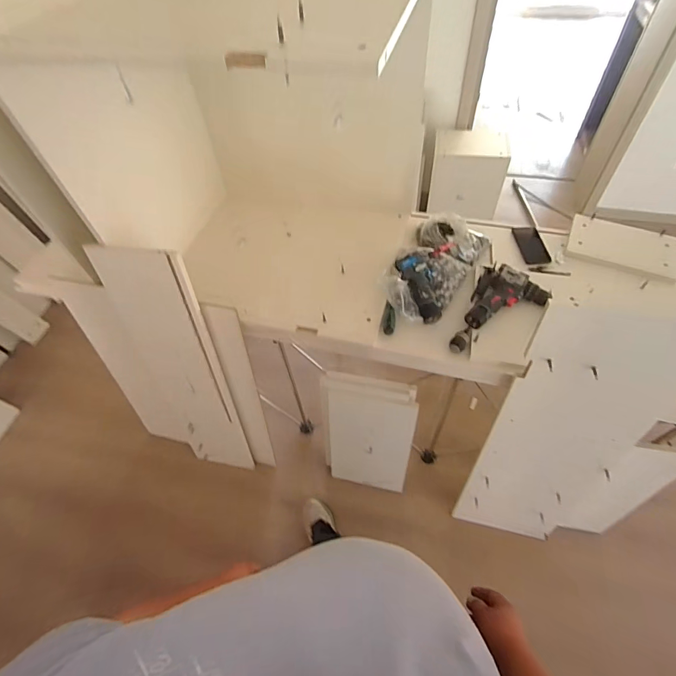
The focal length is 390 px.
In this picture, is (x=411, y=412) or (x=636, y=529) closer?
(x=411, y=412)

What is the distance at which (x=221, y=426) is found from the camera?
4.670ft

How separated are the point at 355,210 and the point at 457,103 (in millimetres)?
1400

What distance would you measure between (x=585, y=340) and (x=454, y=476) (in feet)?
3.101

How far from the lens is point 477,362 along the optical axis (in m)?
0.964

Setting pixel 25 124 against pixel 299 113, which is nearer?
pixel 25 124

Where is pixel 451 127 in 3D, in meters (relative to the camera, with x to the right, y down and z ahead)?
(0.638, -1.188, 2.178)

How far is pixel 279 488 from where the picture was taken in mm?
1661

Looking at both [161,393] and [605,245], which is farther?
[161,393]

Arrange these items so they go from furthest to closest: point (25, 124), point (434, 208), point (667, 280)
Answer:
1. point (434, 208)
2. point (667, 280)
3. point (25, 124)

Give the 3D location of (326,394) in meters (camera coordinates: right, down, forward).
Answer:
(-0.038, 0.184, 1.264)

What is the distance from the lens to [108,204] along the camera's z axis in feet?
3.243

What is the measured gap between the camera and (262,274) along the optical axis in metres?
1.257

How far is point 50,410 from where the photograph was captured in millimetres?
1895

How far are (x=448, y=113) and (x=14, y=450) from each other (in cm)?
277.3

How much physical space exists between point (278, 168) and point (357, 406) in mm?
801

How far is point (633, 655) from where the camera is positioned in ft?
4.983

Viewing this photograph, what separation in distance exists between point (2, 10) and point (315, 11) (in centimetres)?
67.1

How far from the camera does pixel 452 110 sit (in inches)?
83.40

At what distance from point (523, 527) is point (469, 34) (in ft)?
7.253

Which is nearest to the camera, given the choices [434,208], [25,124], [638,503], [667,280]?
[25,124]

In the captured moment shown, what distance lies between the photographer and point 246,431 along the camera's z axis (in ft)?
4.747

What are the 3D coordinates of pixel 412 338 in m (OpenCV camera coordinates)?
(0.194, 0.001, 1.006)
